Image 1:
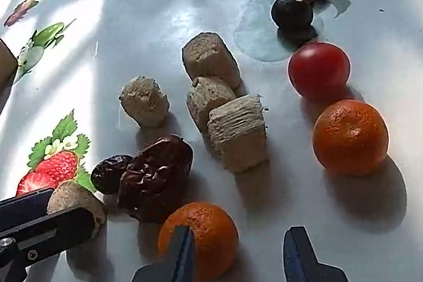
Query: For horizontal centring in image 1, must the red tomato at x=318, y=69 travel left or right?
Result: Left
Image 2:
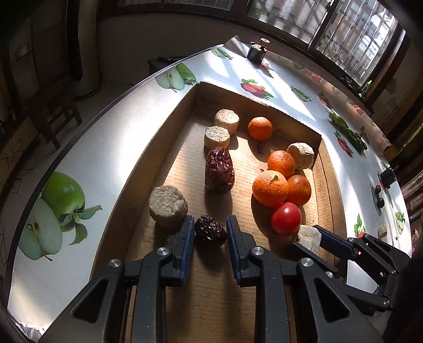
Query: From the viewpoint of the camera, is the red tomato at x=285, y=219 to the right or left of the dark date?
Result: Right
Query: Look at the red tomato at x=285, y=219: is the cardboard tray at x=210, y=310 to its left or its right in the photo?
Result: Left
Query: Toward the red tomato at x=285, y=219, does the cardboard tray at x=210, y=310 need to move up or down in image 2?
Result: Up
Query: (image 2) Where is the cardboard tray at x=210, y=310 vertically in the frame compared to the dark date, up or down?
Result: Down
